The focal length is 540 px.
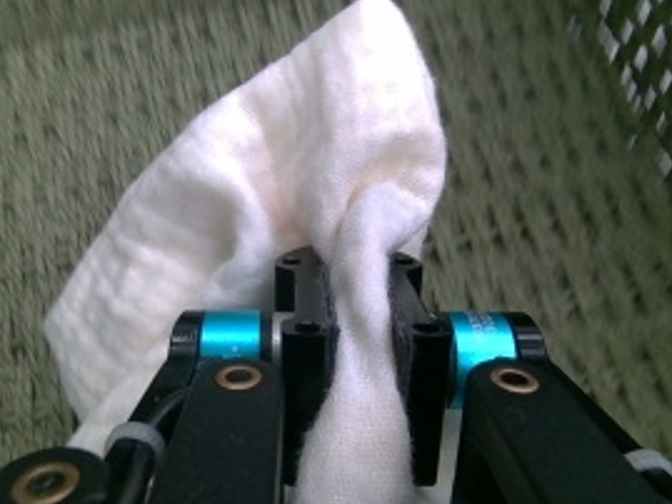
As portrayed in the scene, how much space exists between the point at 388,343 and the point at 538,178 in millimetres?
115

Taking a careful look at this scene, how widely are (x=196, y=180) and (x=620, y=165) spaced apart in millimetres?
138

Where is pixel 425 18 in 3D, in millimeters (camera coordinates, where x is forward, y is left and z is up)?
(202, -32, 85)

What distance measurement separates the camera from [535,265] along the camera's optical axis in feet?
0.561

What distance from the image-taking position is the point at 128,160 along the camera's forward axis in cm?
17.6

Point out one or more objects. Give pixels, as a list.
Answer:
- cloth [298, 155]

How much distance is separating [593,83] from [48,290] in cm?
19.4

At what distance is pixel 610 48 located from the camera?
0.654 ft

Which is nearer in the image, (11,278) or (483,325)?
(483,325)

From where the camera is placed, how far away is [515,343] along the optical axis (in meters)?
0.085

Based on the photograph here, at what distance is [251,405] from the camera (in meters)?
0.066

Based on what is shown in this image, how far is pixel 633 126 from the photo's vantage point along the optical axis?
19.1 cm

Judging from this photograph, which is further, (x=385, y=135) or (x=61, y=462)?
(x=385, y=135)

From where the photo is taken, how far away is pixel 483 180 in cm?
18.0

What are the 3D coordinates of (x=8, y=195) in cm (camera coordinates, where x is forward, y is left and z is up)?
(17.0, 10.8, 1.9)

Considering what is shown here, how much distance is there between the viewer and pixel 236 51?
193 mm

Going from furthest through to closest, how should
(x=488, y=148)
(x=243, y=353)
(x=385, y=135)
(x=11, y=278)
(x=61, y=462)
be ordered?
(x=488, y=148) > (x=11, y=278) > (x=385, y=135) > (x=243, y=353) > (x=61, y=462)

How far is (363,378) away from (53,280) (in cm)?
12.0
